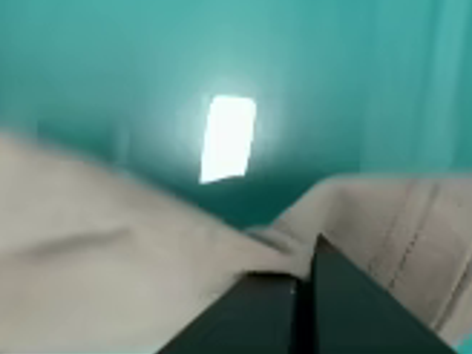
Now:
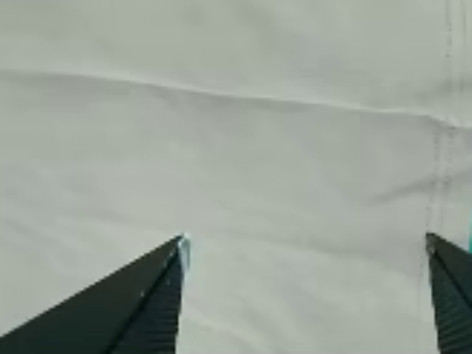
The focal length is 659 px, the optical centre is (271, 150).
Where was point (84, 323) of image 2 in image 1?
on the gripper
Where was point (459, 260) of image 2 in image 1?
on the gripper
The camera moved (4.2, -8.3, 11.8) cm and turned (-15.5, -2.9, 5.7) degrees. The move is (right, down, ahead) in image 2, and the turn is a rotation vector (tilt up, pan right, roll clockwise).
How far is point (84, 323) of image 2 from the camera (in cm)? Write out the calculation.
Match in image 1: it moves with the camera, so can't triangulate
Depth ≈ 11.7 cm
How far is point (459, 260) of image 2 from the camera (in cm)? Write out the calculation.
Match in image 1: it moves with the camera, so can't triangulate
Depth ≈ 14.6 cm
